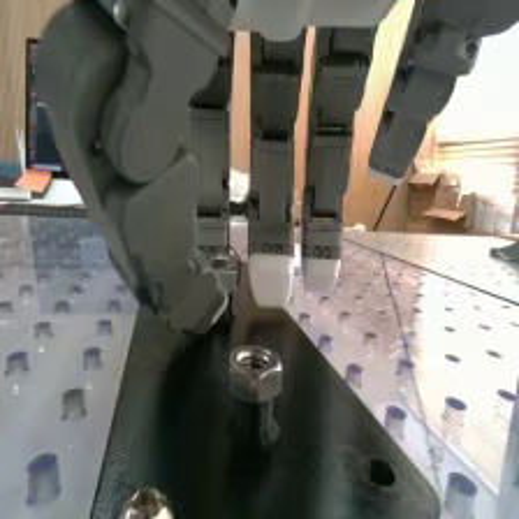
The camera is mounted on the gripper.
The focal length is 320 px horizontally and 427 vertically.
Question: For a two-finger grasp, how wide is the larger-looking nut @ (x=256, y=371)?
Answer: 1.2 cm

